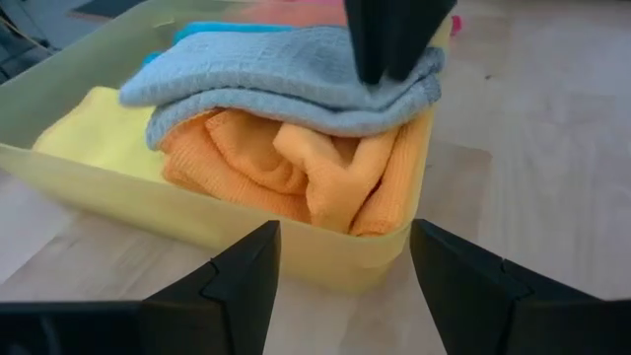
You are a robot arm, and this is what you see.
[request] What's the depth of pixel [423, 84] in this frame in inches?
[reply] 6 inches
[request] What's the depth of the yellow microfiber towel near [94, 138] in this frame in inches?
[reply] 9 inches
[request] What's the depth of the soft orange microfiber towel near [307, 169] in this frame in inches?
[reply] 6 inches
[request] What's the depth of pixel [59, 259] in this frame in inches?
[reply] 7 inches
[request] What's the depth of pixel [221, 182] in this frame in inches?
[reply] 6 inches
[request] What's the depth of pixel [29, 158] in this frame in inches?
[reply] 7 inches
